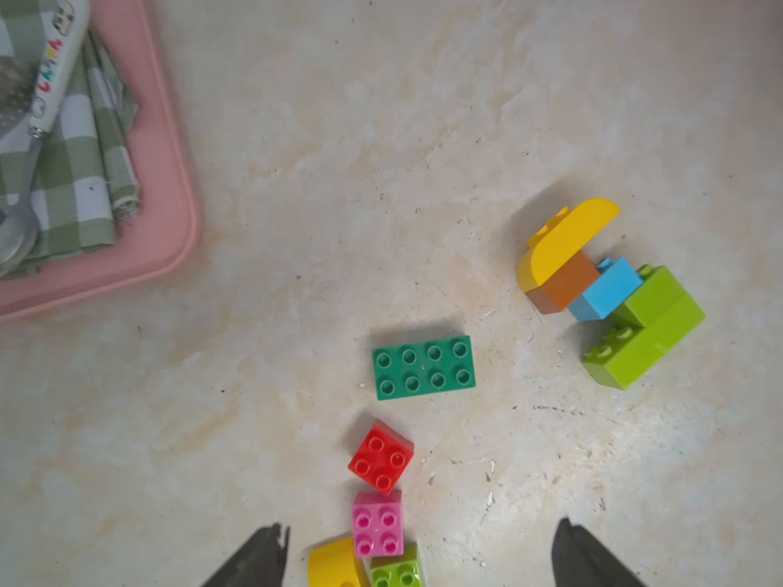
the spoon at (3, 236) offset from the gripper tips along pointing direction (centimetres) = 15.9
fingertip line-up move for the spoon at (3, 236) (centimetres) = left: 25.0, up: 4.1
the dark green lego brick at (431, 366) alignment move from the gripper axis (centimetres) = right: 1.3, down: 2.9
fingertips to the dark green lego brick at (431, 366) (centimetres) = 13.2
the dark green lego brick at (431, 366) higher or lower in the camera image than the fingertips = higher
